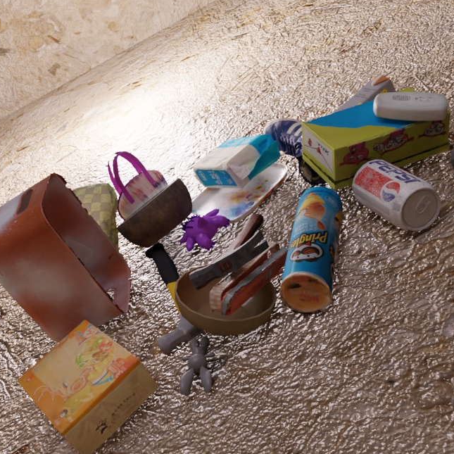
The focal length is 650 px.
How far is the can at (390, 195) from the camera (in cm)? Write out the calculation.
Edge pixels: (355, 175), (437, 217)
Real size ≈ 14.2 cm
Size in pixels = √((437 - 355)² + (217 - 175)²) = 92 px
Depth = focal length × real size / size in pixels = 650 × 14.2 / 92 = 100.3 cm
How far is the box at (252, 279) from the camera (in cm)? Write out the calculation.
Edge pixels: (211, 309), (286, 248)
Real size ≈ 14.3 cm
Size in pixels = √((286 - 211)² + (309 - 248)²) = 97 px
Depth = focal length × real size / size in pixels = 650 × 14.3 / 97 = 95.8 cm
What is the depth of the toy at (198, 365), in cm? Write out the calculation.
Edge pixels: (203, 336), (208, 392)
Real size ≈ 8.3 cm
Size in pixels = √((208 - 203)² + (392 - 336)²) = 56 px
Depth = focal length × real size / size in pixels = 650 × 8.3 / 56 = 96.3 cm
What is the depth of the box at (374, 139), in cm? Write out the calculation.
Edge pixels: (302, 159), (449, 110)
Real size ≈ 26.1 cm
Size in pixels = √((449 - 302)² + (159 - 110)²) = 155 px
Depth = focal length × real size / size in pixels = 650 × 26.1 / 155 = 109.5 cm
